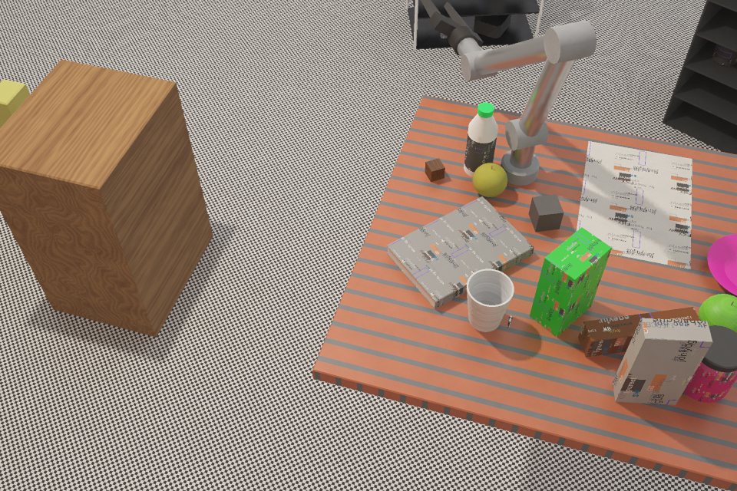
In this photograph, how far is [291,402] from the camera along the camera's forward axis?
2.264 metres

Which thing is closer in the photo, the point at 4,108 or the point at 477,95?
the point at 4,108

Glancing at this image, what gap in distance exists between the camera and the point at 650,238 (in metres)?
1.508

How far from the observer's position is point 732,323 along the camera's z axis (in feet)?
4.294

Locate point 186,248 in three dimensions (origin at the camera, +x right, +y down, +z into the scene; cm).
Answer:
(-56.2, 0.8, 246.5)

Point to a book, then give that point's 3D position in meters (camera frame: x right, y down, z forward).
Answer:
[458,250], at (0.165, 0.009, 1.462)

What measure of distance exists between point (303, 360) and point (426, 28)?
1682 mm

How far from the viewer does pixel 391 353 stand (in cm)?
135.0

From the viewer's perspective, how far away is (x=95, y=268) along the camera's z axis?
2199 millimetres

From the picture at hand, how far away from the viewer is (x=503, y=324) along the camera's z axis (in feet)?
4.549

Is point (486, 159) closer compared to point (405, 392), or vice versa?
point (405, 392)

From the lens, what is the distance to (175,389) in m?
2.293

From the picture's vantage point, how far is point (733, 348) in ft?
4.025

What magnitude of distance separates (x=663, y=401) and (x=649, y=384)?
2.42 inches

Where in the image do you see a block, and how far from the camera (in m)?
(434, 169), 1.586 m

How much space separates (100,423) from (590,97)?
2116 millimetres

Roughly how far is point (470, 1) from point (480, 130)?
1905 millimetres

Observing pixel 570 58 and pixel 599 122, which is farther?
pixel 599 122

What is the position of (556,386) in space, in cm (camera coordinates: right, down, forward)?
(30.7, 23.0, 130.8)
